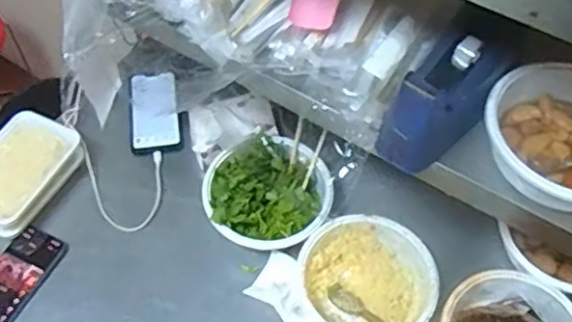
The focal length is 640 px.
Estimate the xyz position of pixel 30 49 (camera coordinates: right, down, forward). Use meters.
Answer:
(-0.841, -0.367, 2.087)

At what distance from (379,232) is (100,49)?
0.438 m

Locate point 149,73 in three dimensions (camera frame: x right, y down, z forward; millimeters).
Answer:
(-226, -144, 1053)

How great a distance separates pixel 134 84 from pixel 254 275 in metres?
0.389

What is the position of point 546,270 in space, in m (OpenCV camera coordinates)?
(0.326, 0.137, 0.815)

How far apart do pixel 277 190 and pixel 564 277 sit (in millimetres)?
380

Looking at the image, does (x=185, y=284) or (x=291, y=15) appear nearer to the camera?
(x=291, y=15)

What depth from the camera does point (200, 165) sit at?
2.982ft

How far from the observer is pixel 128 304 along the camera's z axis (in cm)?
84.1

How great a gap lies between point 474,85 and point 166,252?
47.0 centimetres

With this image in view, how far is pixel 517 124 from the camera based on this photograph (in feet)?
2.271

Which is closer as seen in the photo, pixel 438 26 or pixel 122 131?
pixel 438 26

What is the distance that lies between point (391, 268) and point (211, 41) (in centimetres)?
37.4

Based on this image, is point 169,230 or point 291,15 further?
point 169,230

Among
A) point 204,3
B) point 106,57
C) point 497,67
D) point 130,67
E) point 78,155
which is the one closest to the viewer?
point 497,67

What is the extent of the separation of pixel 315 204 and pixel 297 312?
14.7cm

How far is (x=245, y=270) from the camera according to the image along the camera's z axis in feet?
2.821

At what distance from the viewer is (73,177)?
93.6cm

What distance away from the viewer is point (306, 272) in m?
0.842

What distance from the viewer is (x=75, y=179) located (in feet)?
3.085

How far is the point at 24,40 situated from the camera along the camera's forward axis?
2.057m

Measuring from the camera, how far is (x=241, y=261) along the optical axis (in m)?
0.869

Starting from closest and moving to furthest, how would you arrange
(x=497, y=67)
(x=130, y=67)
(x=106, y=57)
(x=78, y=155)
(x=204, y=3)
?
1. (x=497, y=67)
2. (x=204, y=3)
3. (x=106, y=57)
4. (x=78, y=155)
5. (x=130, y=67)
